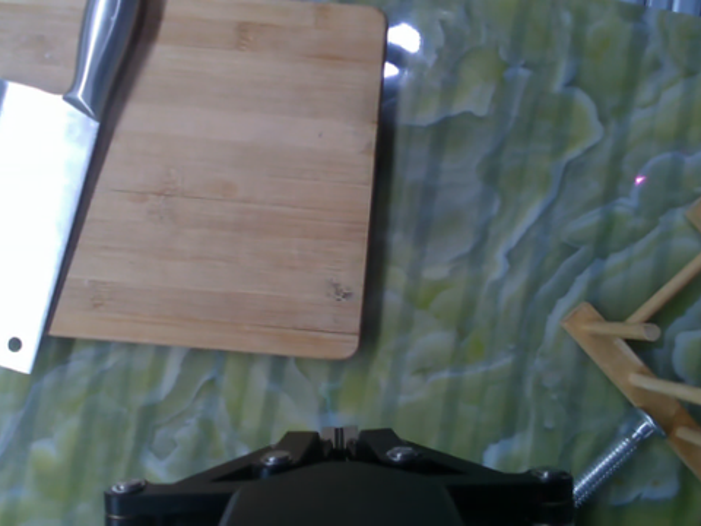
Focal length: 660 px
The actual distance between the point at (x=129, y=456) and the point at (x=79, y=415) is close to 4 cm.
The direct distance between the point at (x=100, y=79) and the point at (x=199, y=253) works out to 13 cm.
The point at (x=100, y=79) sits 43 cm from the camera.
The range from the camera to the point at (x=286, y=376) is 45 cm.
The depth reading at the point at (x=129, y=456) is 45 cm.
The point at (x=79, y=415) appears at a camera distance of 45 cm.
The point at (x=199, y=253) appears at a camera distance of 44 cm.
